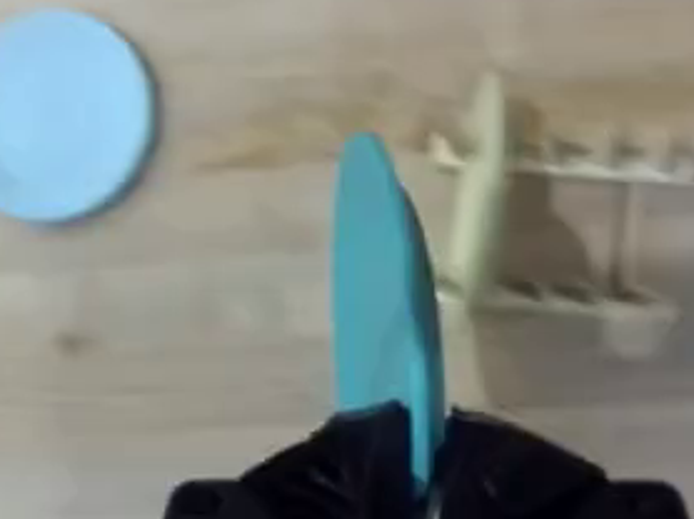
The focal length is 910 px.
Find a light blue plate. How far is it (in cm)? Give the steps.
Pixel: (51, 96)
Opposite edges: (4, 209), (99, 20)
Apparent span = √((99 − 4)² + (209 − 20)²) = 212 px
True span ≈ 11.3 cm
Depth = focal length × true span / apparent span = 910 × 11.3 / 212 = 48.5 cm
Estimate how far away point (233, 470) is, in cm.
48.0
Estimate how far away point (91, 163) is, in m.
0.485
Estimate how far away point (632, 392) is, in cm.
45.4
